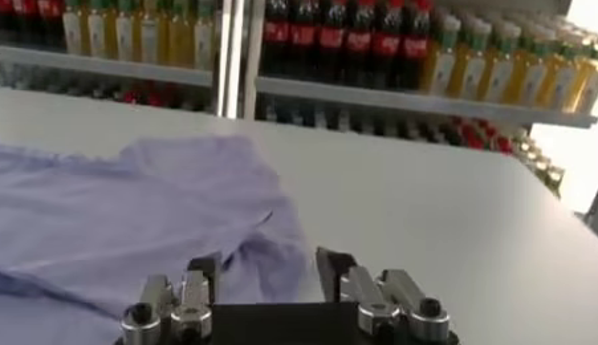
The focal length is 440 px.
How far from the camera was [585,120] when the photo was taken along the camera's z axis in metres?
1.167

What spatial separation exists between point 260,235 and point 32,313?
7.24 inches

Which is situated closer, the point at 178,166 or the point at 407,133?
the point at 178,166

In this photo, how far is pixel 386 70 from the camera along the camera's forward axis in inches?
45.34

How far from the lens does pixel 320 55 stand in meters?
1.148

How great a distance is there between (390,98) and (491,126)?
0.394 m

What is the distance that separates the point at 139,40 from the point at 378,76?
0.639 meters

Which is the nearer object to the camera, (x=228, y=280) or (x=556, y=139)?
(x=228, y=280)

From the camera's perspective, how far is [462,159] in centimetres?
63.1

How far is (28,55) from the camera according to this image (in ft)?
3.714

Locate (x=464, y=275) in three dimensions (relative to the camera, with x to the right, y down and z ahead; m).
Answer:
(0.144, 0.090, 0.399)

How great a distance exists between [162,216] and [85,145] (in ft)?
0.634

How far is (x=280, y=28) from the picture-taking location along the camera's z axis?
1.110 m

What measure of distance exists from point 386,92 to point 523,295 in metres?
0.819

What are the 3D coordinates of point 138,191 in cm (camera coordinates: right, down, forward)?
(-16.5, 2.0, 43.8)

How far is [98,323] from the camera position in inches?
11.19

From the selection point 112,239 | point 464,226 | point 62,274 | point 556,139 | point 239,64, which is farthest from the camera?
point 556,139

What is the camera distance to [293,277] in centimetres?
35.8

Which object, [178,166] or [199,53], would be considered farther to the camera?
[199,53]

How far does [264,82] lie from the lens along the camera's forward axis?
114.3 centimetres

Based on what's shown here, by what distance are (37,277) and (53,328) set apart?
0.043 meters

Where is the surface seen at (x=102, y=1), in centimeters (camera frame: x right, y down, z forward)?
(-51.7, -44.8, 111.0)

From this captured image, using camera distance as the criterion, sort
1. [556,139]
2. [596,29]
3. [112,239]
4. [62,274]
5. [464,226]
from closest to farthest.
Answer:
[62,274] → [112,239] → [464,226] → [596,29] → [556,139]
